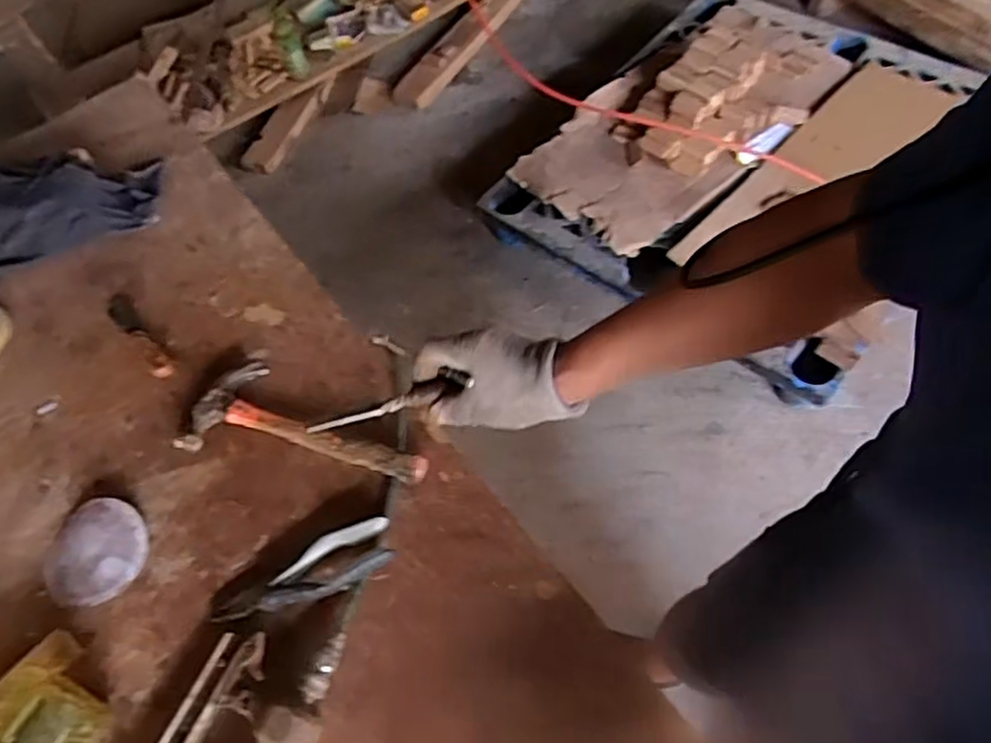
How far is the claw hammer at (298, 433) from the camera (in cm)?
82.1
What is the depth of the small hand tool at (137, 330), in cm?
91.9
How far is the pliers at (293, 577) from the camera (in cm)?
72.1
